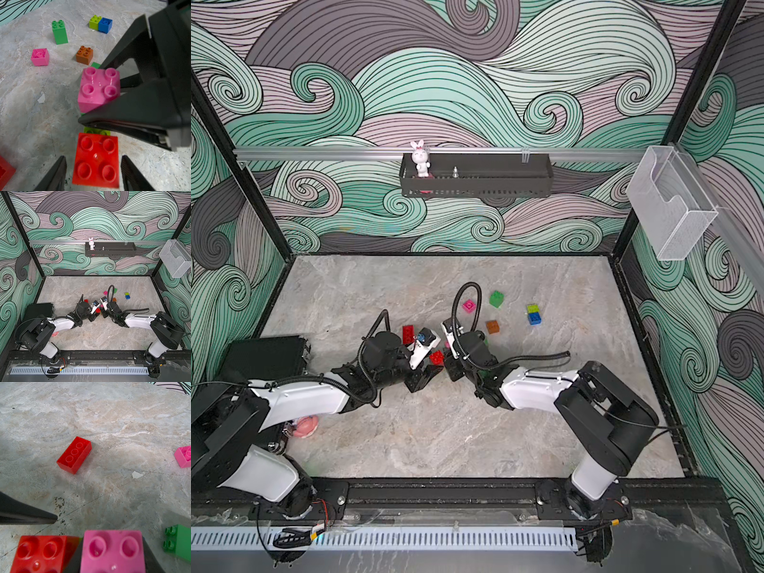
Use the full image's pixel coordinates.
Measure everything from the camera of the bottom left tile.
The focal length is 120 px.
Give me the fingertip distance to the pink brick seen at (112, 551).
4.4 cm
